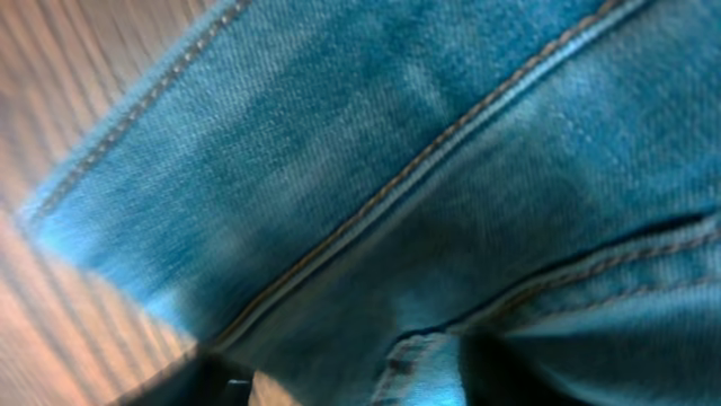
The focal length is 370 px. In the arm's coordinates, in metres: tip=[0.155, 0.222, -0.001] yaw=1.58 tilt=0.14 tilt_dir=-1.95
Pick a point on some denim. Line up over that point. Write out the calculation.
Denim: at (384, 176)
Spot straight below the gripper: (363, 304)
Offset right in the image ≈ 0.004 m
Offset up in the image ≈ 0.039 m
Image right, in the arm's axes = (cos(yaw), sin(yaw)) = (cos(1.58), sin(1.58)) = (-0.009, 1.000)
Image up, in the arm's axes = (-sin(yaw), cos(yaw)) = (-1.000, -0.009)
Move = offset right * image right + offset up * image up = 0.004 * (-0.009, 1.000) + 0.039 * (-1.000, -0.009) = (-0.039, 0.004) m
Target = tip + move = (0.155, 0.222) + (-0.039, 0.004) = (0.116, 0.226) m
Distance to move = sqrt((-0.039)^2 + 0.004^2) = 0.039 m
Lined up to begin with (within 0.02 m)? 0.039 >= 0.02, so no
